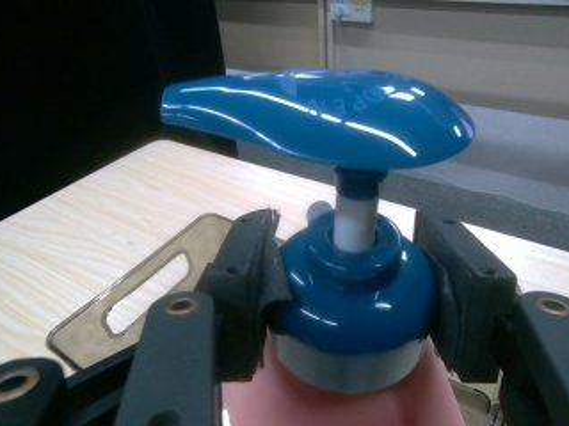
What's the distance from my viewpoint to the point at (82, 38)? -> Around 105.7 centimetres
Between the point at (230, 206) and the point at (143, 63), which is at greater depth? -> The point at (143, 63)
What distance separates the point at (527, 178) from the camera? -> Around 152.6 centimetres
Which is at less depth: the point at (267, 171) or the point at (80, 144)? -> The point at (267, 171)
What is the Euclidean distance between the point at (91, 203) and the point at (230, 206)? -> Around 18.7 centimetres
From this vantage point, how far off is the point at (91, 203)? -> Around 51.6 centimetres
